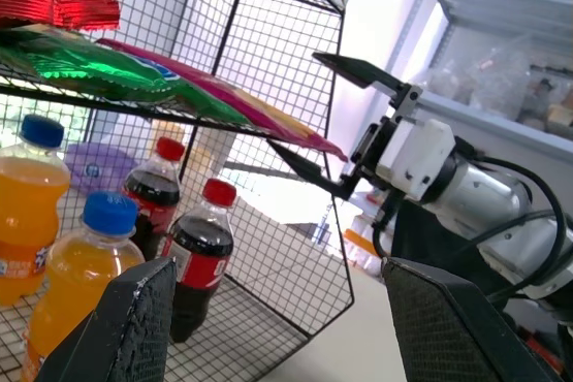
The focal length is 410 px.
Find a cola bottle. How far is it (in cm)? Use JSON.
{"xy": [199, 240], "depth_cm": 34.1}
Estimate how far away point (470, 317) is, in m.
0.069
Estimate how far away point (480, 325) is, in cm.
6.7
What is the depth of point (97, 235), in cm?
22.7
